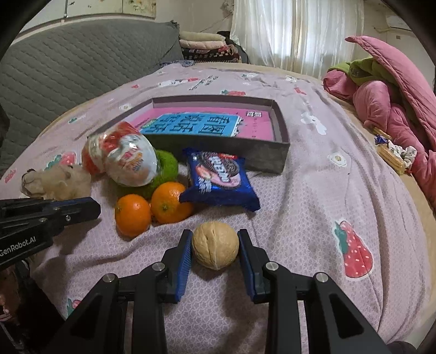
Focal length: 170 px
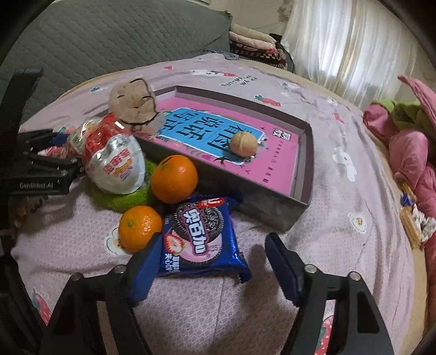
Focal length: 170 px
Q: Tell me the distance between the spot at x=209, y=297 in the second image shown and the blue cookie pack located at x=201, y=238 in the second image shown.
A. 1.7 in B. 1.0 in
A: A. 1.7 in
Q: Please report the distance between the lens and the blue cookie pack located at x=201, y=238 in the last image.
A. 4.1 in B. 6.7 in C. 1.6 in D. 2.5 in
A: A. 4.1 in
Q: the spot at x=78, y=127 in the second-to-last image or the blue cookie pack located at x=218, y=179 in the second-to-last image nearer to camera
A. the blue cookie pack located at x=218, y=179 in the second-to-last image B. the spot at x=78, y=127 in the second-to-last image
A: A. the blue cookie pack located at x=218, y=179 in the second-to-last image
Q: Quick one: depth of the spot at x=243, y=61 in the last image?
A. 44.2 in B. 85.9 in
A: A. 44.2 in
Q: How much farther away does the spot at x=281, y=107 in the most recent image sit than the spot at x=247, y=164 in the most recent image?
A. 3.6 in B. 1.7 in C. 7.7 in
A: C. 7.7 in
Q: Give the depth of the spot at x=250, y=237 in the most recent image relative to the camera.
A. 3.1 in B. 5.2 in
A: B. 5.2 in
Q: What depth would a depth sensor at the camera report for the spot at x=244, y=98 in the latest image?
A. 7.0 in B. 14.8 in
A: B. 14.8 in
